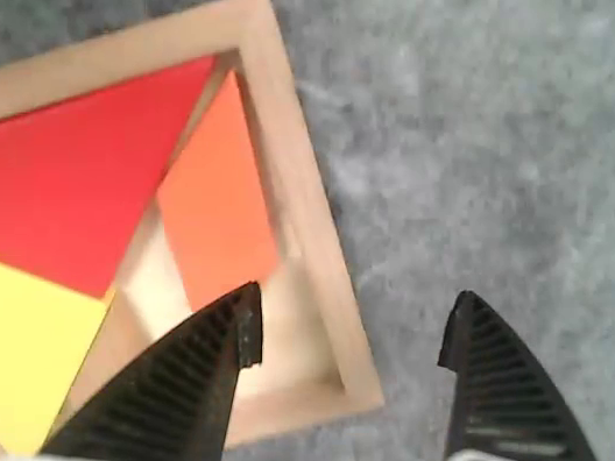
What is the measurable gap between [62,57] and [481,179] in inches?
4.27

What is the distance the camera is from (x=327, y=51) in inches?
4.96

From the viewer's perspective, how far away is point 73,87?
0.12 meters

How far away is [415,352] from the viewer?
168 millimetres

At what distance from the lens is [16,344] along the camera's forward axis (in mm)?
142

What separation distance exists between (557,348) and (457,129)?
0.09 m

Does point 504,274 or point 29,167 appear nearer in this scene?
point 29,167

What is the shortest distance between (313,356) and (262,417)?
0.03 metres

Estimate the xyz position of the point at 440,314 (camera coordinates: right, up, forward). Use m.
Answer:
(0.041, -0.026, 0.163)

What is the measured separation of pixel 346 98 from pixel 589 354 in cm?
12.0

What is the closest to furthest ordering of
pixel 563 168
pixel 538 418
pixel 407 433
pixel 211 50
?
pixel 538 418 < pixel 211 50 < pixel 563 168 < pixel 407 433

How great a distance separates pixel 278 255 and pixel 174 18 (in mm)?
65

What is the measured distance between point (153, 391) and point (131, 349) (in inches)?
2.38

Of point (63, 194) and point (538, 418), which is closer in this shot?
point (538, 418)

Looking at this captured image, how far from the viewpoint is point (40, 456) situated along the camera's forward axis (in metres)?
0.08

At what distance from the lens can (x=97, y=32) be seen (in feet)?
0.39

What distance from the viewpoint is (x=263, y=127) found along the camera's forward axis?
124 mm

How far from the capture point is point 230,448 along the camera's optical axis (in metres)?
0.18

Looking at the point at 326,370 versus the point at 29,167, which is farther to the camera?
the point at 326,370

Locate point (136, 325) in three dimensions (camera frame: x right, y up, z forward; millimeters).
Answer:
(-48, -26, 147)

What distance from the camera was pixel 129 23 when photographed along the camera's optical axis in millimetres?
119

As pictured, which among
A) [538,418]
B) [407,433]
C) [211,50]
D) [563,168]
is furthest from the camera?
[407,433]

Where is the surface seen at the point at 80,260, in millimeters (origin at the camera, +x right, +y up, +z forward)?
(-57, -7, 132)
